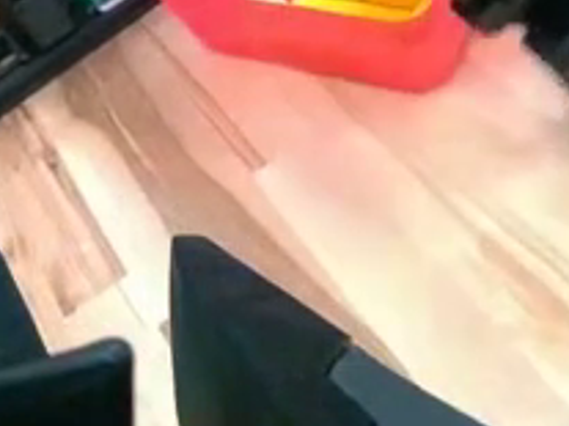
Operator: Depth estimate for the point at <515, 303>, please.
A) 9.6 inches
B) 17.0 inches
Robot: B)
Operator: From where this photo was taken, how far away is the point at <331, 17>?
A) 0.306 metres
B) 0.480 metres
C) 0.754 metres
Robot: B)
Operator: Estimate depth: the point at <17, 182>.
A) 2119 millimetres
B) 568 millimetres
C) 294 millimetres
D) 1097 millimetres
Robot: B)
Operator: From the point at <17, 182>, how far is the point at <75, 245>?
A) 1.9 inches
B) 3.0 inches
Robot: B)
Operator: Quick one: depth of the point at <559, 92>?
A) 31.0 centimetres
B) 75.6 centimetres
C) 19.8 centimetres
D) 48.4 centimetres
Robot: D)
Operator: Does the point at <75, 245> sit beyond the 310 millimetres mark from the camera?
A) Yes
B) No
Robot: A)
